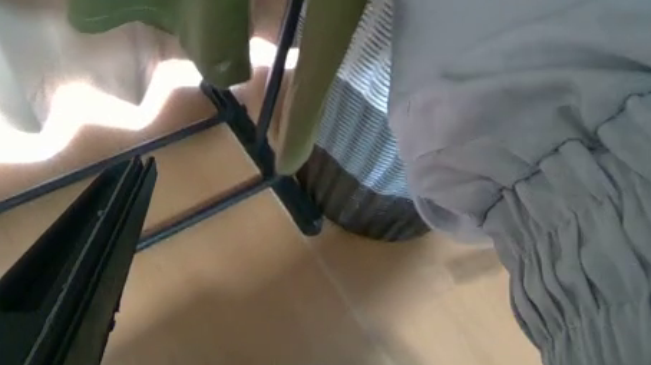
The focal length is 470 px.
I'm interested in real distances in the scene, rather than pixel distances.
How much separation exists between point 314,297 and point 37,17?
0.592 metres

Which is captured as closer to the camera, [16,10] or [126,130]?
[16,10]

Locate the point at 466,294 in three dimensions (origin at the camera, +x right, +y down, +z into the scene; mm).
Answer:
(254, 204, 881)

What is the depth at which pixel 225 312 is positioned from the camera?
0.738 m

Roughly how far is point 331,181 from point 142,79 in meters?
0.389

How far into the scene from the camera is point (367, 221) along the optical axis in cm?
82.8

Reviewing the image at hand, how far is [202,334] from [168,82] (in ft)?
1.594

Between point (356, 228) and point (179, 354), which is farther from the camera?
point (356, 228)

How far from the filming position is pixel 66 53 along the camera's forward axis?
71.8 centimetres

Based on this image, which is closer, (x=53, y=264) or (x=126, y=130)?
(x=53, y=264)

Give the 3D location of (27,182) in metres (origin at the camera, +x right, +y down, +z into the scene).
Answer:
(-0.509, -0.001, 0.766)

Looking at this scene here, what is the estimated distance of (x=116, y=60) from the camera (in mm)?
771

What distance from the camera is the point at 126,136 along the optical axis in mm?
857

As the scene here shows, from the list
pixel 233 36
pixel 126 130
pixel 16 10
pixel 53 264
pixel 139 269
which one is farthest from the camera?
pixel 126 130

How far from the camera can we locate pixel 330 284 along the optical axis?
0.811 m

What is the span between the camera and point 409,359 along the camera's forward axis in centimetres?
78.3

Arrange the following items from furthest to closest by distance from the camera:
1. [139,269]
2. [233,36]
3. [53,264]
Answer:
1. [139,269]
2. [233,36]
3. [53,264]

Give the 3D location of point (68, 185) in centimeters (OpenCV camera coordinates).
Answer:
(-44.3, 0.4, 77.7)

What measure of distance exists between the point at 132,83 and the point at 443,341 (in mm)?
707

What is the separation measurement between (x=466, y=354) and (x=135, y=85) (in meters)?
0.747

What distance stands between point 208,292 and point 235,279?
4.9 centimetres

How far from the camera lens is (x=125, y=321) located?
0.691 meters

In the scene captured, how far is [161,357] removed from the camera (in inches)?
26.71
